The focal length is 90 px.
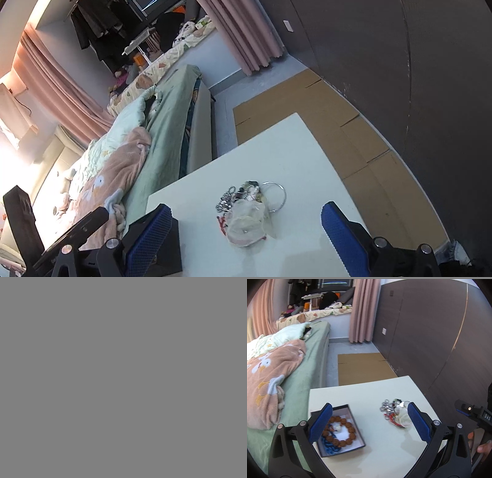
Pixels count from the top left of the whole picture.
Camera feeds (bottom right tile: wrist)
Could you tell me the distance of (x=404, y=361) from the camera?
3.235ft

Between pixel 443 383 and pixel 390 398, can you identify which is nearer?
pixel 390 398

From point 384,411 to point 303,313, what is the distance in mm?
1854

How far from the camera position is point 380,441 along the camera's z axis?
21.7 cm

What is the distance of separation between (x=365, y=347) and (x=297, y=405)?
1536mm

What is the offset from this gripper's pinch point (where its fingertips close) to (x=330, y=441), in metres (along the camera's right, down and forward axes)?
(-0.093, 0.122, 0.045)

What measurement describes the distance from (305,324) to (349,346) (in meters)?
0.96

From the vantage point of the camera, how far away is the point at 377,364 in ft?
4.15

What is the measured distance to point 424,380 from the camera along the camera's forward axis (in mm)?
737

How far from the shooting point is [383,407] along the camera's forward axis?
30.2 cm

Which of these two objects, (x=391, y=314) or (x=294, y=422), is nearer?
(x=294, y=422)

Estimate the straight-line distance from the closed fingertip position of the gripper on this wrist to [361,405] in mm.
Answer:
181

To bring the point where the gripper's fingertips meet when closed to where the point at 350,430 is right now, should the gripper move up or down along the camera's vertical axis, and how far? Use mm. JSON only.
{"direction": "down", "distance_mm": 106}

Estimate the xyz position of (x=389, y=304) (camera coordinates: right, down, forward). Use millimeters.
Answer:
(289, -1023, 1014)

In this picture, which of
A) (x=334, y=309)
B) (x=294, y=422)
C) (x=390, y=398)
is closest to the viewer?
(x=294, y=422)

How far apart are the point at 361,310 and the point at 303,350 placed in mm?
1215

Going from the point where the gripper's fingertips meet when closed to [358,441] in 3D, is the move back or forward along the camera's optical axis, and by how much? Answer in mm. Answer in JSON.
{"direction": "forward", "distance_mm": 77}

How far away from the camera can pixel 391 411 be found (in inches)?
11.45

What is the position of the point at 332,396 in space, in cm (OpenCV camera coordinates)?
(-13.0, 6.6, 30.4)

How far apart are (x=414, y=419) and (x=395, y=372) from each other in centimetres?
112.2

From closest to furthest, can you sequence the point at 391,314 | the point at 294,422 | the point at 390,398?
the point at 294,422, the point at 390,398, the point at 391,314

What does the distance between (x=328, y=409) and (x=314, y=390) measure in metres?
0.26

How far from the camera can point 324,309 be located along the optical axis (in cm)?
118.4

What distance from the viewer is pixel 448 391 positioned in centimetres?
49.9

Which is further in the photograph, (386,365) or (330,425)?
(386,365)

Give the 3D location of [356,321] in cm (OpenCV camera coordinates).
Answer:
(-21.2, -91.8, 134.4)

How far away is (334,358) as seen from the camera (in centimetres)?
125.8
